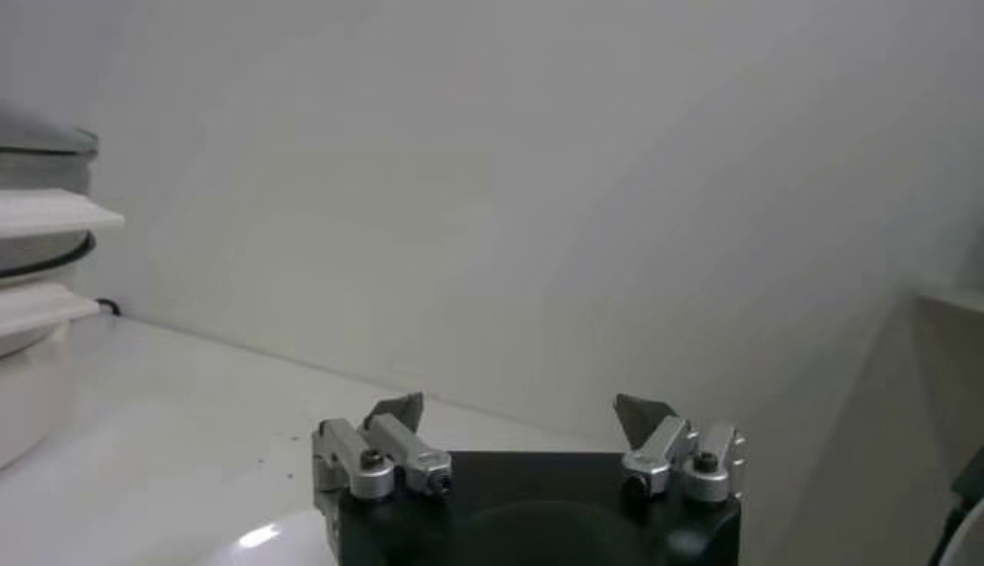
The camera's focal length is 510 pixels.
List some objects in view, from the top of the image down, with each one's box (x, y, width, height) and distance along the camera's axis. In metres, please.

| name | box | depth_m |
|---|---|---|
| white shelf | [0, 188, 125, 50] | 0.273 |
| black cable | [0, 232, 97, 48] | 0.376 |
| white shelf | [0, 283, 100, 54] | 0.294 |
| white plastic container | [0, 323, 71, 145] | 0.350 |

